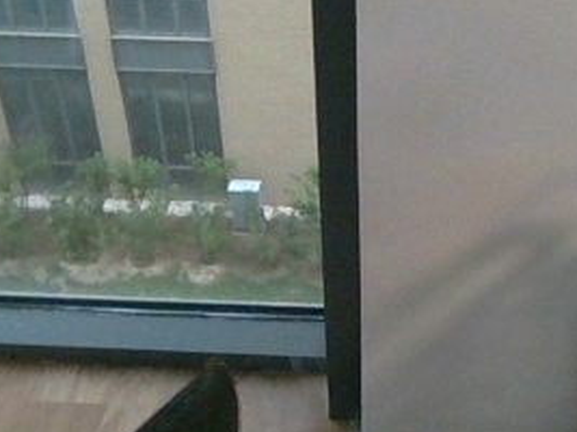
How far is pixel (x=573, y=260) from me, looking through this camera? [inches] 23.2 inches.
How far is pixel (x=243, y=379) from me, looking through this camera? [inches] 45.6 inches.
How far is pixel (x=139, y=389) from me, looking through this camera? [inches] 45.5 inches.
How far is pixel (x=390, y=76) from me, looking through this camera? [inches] 21.2 inches.
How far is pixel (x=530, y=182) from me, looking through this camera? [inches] 22.1 inches.
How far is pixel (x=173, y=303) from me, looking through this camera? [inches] 48.4 inches.
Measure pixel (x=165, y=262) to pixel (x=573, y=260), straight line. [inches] 27.4 inches.
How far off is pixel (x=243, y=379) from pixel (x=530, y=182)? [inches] 26.7 inches.
